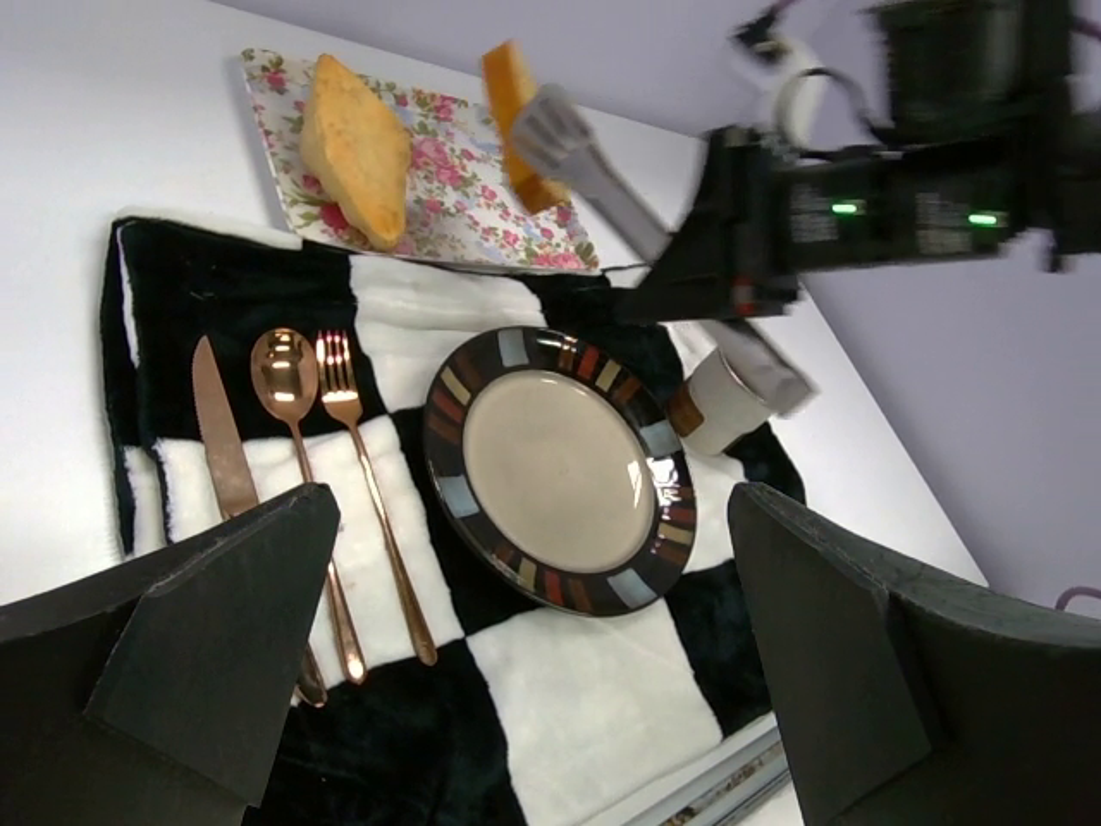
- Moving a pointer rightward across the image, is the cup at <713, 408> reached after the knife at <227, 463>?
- Yes
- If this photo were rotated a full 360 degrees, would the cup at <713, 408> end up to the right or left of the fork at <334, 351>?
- Right
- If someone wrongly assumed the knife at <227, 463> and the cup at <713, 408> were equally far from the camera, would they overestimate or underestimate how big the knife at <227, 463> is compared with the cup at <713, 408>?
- Overestimate
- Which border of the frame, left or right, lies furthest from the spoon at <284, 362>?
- Right
